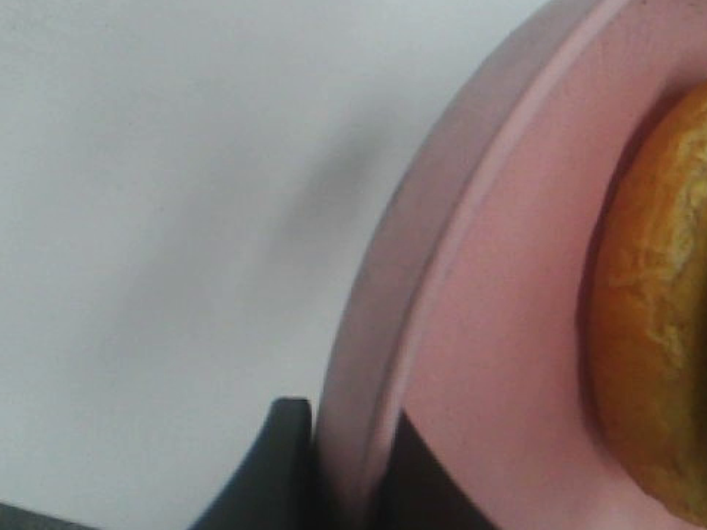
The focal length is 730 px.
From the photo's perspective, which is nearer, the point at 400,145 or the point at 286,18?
the point at 286,18

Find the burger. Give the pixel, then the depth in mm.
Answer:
(694, 316), 141 mm

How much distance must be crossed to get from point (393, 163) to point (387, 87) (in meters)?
0.03

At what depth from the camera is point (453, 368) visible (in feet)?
0.44

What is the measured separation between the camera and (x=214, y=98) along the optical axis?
0.24m

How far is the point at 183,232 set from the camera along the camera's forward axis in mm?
235

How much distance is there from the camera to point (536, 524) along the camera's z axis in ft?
0.50

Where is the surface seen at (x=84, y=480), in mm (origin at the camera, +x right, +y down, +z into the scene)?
(-83, 66, 223)

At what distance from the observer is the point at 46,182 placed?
212 millimetres

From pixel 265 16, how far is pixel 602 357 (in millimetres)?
162

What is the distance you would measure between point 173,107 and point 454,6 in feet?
0.41

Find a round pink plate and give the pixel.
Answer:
(504, 303)

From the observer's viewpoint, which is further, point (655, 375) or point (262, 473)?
point (655, 375)

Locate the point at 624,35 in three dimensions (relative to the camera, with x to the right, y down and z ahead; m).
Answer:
(0.050, -0.043, 0.138)

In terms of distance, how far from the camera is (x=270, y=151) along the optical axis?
25.1cm

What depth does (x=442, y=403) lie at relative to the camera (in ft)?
0.44

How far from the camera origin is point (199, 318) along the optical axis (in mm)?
240

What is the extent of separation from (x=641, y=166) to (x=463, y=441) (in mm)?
66
